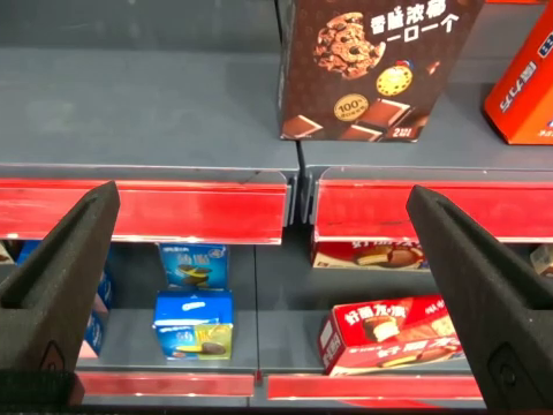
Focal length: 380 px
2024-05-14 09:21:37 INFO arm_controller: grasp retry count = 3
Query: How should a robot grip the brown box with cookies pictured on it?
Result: Gently by its sides, without crushing it
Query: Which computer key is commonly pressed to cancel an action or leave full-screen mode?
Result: The Escape key
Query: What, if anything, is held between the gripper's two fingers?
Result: The gripper is not holding anything.
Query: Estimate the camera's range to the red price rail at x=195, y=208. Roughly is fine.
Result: 0.23 meters
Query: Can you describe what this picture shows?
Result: Two dark gripper fingers reach toward grey store shelves with red front strips, holding a few colourful boxes of packaged snacks.
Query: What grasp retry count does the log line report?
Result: 3
